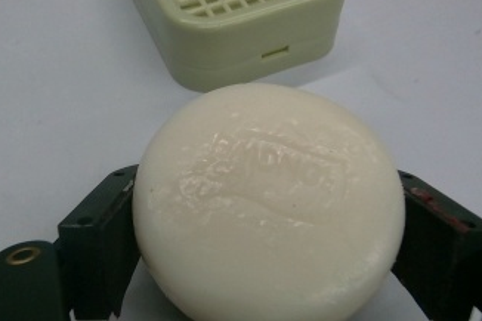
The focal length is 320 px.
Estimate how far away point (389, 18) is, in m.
0.17
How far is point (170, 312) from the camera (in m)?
0.10
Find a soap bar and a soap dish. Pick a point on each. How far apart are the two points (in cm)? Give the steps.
Soap bar: pixel (268, 212), depth ≈ 6.7 cm
Soap dish: pixel (238, 27), depth ≈ 12.2 cm
Difference across the image ≈ 6.3 cm
Depth difference = 12.2 − 6.7 = 5.5 cm
Distance = √(difference across the image² + depth difference²) = √(6.3² + 5.5²) = 8.4 cm
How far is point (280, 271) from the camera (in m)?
0.06
